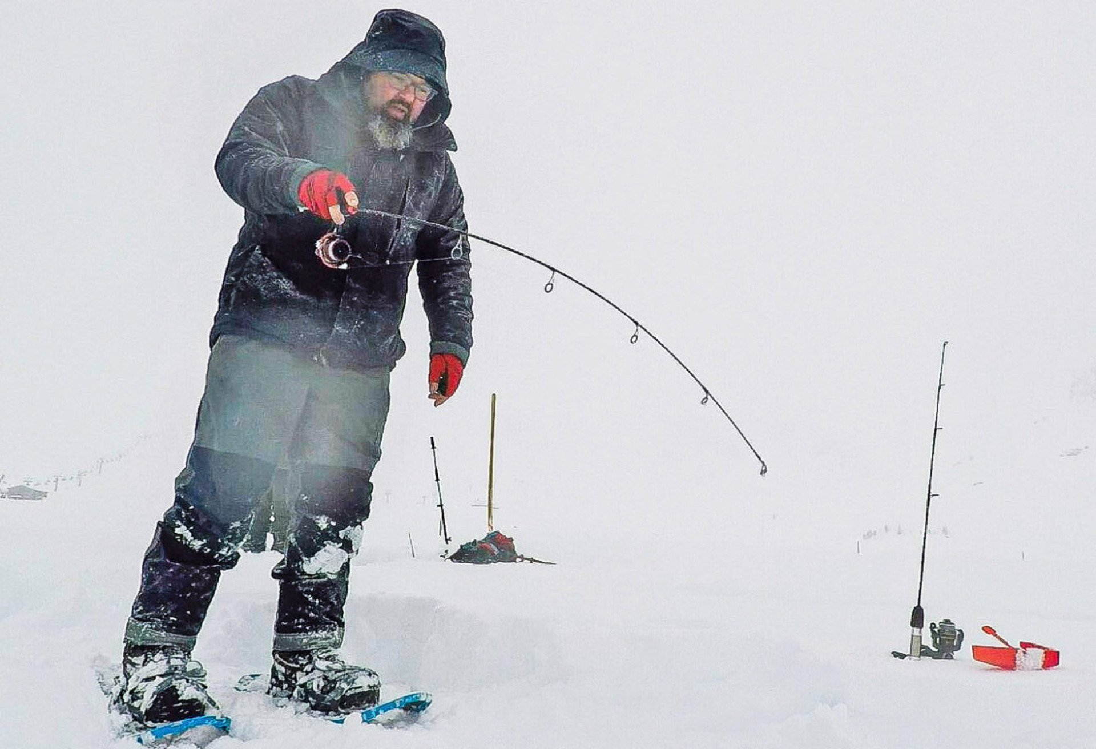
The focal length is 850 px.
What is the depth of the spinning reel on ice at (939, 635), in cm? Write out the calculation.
Opposite edges: (892, 651), (958, 651)
True size ≈ 24.1 cm
Apparent size = 958 − 892 = 66 px
Depth = focal length × true size / apparent size = 850 × 24.1 / 66 = 310.4 cm
